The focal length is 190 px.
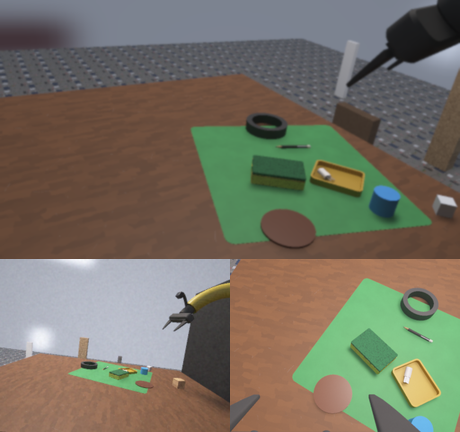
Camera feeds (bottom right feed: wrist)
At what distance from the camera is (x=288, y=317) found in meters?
0.530

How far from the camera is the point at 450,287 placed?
0.619 meters

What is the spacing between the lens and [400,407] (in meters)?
0.433

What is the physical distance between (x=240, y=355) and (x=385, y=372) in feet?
1.202

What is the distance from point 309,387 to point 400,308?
349 mm

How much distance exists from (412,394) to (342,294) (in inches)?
13.59

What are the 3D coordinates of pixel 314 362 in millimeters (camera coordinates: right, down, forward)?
(-76, 44, 471)

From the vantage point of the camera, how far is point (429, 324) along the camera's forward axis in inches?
21.51

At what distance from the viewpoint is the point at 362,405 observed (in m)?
0.430

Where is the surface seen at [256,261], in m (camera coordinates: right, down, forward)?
(-0.294, -0.280, 0.626)

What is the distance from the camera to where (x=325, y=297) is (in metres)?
0.571

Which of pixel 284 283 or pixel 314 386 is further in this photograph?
pixel 284 283

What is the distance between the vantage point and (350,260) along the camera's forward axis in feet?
2.145

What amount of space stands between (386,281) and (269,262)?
391mm

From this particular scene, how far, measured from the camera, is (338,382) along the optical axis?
44.8cm

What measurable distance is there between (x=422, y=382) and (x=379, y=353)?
12.6 cm

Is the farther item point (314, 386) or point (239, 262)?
point (239, 262)

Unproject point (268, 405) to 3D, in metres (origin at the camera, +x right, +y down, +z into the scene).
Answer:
(-0.171, 0.136, 0.417)

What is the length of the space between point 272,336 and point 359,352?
0.234 meters

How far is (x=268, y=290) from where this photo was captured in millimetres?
571
